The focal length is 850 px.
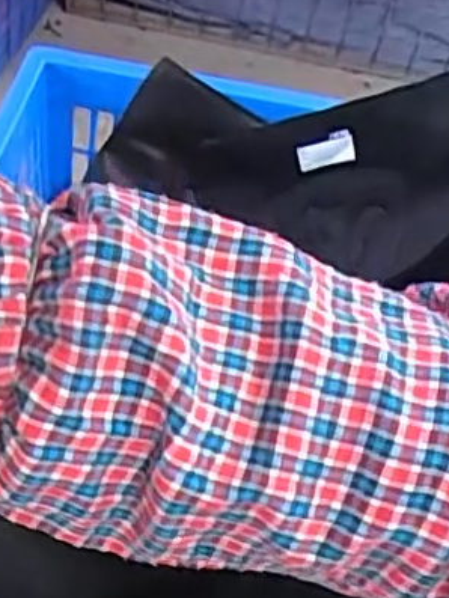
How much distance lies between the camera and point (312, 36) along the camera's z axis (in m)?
1.94

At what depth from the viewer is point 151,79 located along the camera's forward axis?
40.85 inches

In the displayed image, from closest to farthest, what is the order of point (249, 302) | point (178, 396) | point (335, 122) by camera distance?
point (178, 396) → point (249, 302) → point (335, 122)

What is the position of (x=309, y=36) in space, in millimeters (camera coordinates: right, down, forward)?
(176, -564, 1949)

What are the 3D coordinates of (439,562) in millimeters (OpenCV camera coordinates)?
(60, 75, 243)

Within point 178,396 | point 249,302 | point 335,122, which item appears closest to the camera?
point 178,396

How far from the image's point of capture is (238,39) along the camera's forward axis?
6.454ft

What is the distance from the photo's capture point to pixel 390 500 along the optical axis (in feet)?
0.78

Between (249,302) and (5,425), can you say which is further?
(249,302)

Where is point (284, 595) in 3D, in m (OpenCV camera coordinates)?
(0.043, 0.216, 0.609)

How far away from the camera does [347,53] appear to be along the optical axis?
194.0cm

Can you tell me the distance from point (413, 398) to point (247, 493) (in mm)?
53

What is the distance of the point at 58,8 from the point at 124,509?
1.94m

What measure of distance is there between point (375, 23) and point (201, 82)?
949 mm

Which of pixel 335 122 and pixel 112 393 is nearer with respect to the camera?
pixel 112 393

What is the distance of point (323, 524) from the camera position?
24.4 centimetres

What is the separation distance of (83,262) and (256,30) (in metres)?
1.84

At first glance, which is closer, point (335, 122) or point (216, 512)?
point (216, 512)

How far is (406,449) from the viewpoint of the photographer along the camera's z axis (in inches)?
9.35

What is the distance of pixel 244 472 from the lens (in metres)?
0.23

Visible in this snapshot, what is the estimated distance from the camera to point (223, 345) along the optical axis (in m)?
0.24

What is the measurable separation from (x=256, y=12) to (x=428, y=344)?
71.02 inches

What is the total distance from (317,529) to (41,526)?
0.08 meters
